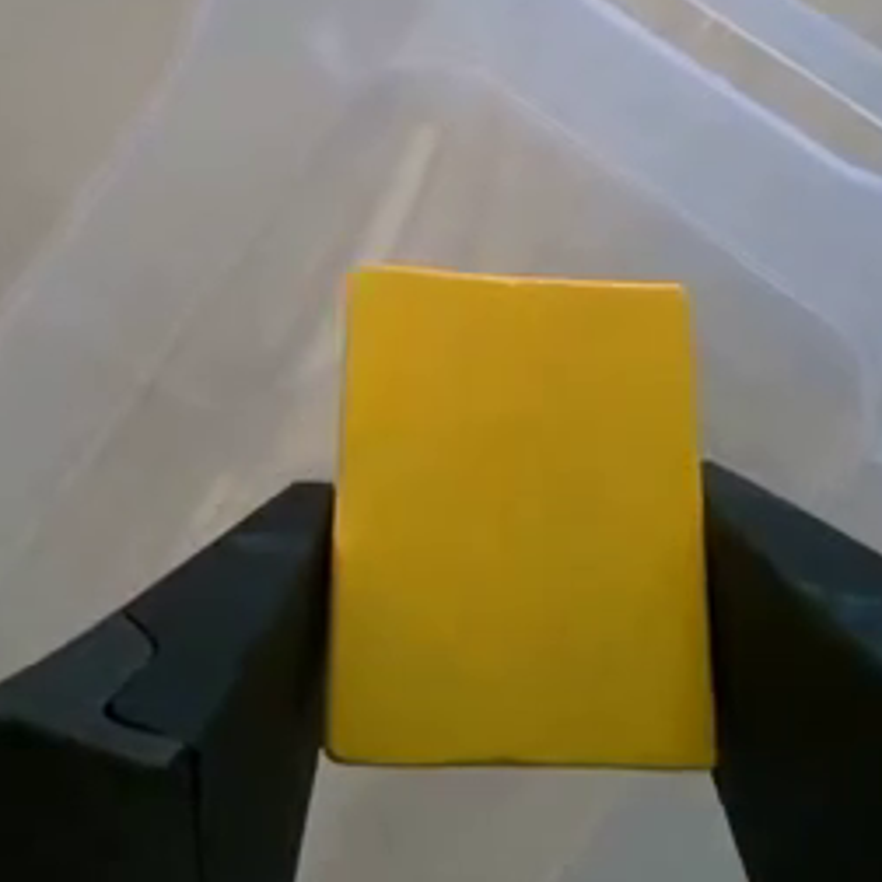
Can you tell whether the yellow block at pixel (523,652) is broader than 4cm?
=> no
